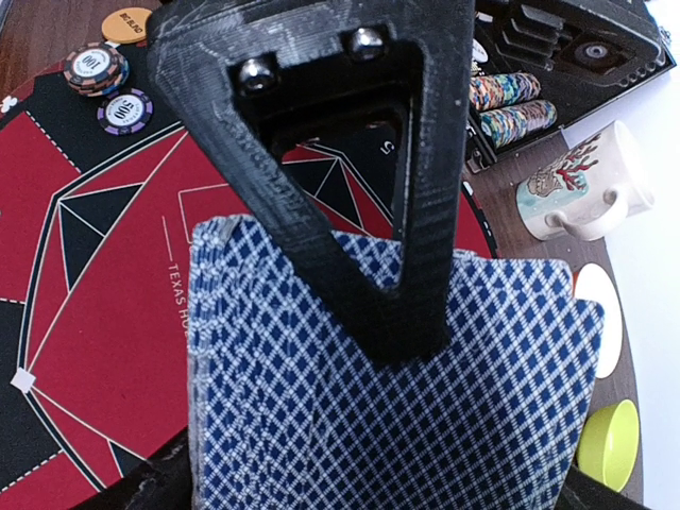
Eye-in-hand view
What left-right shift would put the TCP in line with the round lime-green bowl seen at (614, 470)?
Right by 33.0 cm

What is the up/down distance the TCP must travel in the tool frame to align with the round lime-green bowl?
Down by 27.8 cm

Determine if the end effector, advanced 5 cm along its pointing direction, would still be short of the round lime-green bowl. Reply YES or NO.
YES

